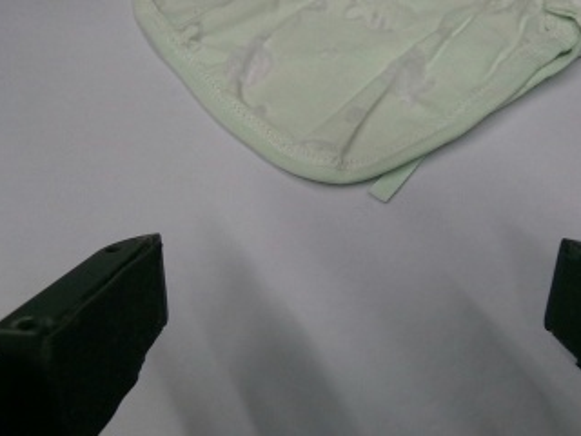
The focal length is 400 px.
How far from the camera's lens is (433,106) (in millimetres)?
144

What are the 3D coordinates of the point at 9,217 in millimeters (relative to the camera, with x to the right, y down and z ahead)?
(-105, 0, 154)

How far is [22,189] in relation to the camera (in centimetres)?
16.0

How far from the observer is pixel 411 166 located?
13.6 centimetres

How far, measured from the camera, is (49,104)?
7.15 inches

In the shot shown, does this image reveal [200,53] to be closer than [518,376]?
No

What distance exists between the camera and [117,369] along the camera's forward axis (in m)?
0.070

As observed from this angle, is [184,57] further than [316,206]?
Yes

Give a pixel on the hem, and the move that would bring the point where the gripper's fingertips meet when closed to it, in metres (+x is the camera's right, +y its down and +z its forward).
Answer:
(331,164), offset (-0.002, -0.025, 0.026)

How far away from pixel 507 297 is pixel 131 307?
100mm

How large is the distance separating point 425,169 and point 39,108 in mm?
169

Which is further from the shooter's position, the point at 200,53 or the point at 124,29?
the point at 124,29

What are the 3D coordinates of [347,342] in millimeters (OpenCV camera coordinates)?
(17, 36, 113)

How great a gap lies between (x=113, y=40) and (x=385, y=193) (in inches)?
6.14

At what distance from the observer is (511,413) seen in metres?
0.098

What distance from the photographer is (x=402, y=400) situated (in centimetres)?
10.3

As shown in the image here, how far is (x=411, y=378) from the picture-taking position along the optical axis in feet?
0.346
